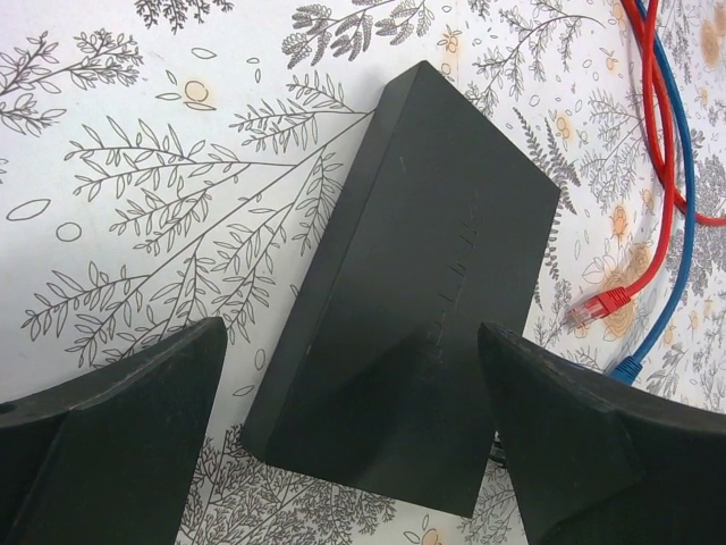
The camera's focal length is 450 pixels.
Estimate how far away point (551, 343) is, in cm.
25.4
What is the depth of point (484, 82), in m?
0.230
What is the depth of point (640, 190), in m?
0.316
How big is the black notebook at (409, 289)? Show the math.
Real size ≈ 15.4 cm
Opposite edges: (353, 486), (464, 98)
Apparent size = √((464 - 353)² + (486 - 98)²) = 404 px
